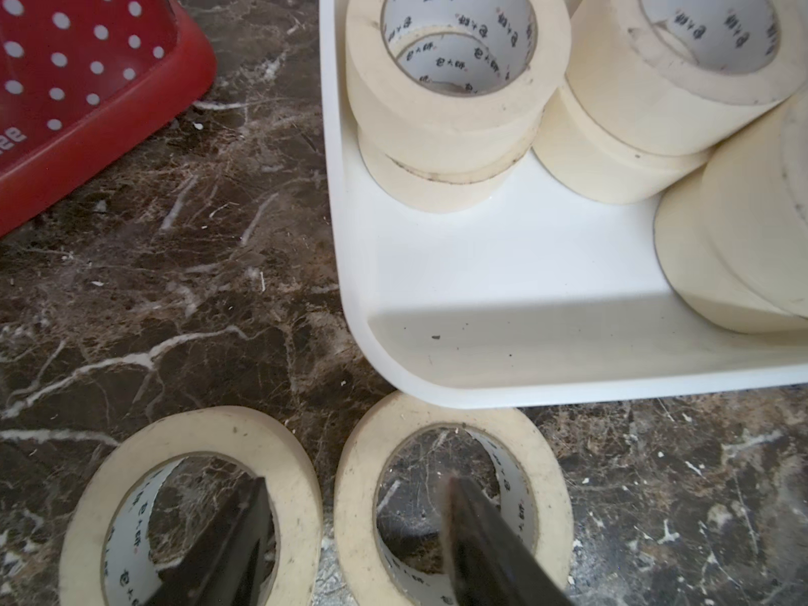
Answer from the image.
> What's the planar correction from the current tool axis to the freed roll near (678, 67)? Answer in a sentence.
The sideways and vertical offset from the gripper's axis to the freed roll near (678, 67) is 16.3 centimeters to the right and 11.0 centimeters up.
> do i go right to grab the shallow white glossy storage box near (513, 300)?
yep
> Along the line the hand is pointing, how far ahead of the fingertips does the freed roll near (678, 67) lie? Answer in a sentence.
Ignoring sideways offset, the freed roll near (678, 67) is ahead of the fingertips along the tool axis by 14.1 centimeters.
> Report the distance the shallow white glossy storage box near (513, 300) lies ahead of the fingertips along the gripper's heading. Answer in a sentence.
Looking down the gripper's axis, the fingertips are behind the shallow white glossy storage box near (513, 300) by 13.6 centimeters.
